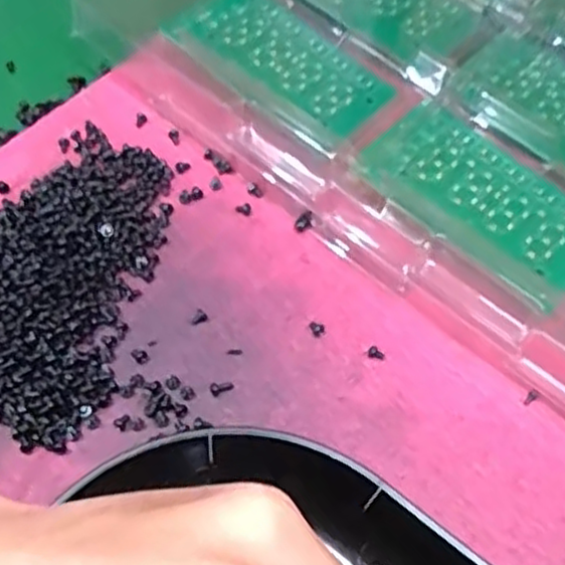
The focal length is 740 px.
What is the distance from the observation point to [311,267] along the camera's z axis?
31.3cm

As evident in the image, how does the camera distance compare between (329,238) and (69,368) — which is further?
(329,238)

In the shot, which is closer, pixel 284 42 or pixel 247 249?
pixel 247 249

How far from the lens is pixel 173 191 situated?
1.077ft

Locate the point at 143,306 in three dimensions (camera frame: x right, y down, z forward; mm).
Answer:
(-57, 10, 302)

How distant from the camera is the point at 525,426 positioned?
0.278 metres

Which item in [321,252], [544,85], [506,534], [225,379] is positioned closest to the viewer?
[506,534]

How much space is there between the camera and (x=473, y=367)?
0.948 ft

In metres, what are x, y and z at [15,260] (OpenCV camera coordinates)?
(-0.107, -0.008, 0.299)

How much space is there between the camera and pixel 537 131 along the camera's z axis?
343 mm

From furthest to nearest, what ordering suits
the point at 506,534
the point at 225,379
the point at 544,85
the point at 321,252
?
the point at 544,85 → the point at 321,252 → the point at 225,379 → the point at 506,534

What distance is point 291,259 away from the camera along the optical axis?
315 millimetres

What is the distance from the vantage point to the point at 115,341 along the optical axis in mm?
292

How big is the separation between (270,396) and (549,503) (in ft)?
0.360

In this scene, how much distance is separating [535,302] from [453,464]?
0.248ft

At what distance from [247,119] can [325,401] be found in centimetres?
13.1

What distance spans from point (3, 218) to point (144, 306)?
0.233ft

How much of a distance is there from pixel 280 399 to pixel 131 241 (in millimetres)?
93

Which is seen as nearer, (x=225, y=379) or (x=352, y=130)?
(x=225, y=379)

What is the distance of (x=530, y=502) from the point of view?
0.263 meters

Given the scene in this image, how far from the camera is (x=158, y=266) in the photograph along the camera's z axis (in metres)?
0.311

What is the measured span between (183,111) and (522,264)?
0.555ft

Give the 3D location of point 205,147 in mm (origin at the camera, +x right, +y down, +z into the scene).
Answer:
(-35, -61, 341)
